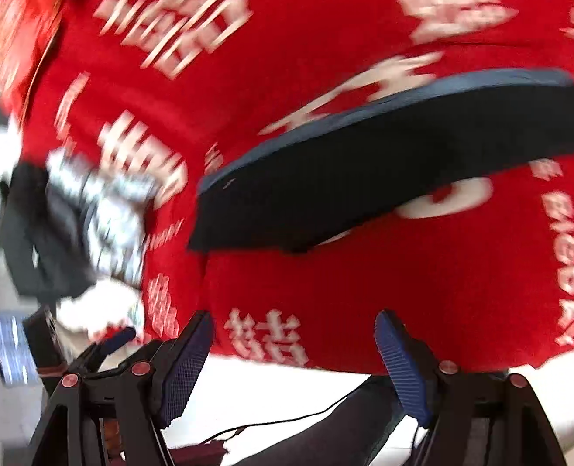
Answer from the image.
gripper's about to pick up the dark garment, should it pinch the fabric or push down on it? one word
Pinch
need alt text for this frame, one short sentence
A dark garment with a blue-grey band lies on a red and white patterned cloth in front of a black gripper.
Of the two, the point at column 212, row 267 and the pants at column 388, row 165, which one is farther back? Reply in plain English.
The more distant is the point at column 212, row 267.
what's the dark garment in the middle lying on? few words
a red cloth with white patterns
